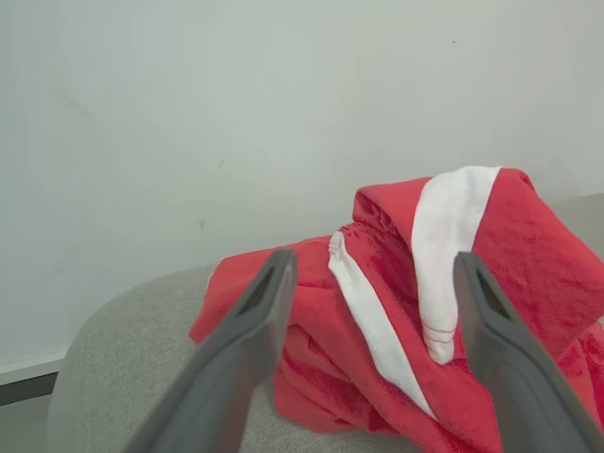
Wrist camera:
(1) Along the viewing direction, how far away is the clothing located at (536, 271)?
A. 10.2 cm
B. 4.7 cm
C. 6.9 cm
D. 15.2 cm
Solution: D. 15.2 cm
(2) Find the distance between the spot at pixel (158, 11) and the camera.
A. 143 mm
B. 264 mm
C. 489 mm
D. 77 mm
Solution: C. 489 mm
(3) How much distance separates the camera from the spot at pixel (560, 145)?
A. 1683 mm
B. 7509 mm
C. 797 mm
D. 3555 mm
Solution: C. 797 mm
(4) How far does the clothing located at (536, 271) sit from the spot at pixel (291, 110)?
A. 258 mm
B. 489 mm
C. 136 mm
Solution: B. 489 mm
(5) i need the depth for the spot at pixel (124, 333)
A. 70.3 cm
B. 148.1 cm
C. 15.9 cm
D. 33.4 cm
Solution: D. 33.4 cm
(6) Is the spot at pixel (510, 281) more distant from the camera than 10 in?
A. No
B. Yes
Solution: A. No
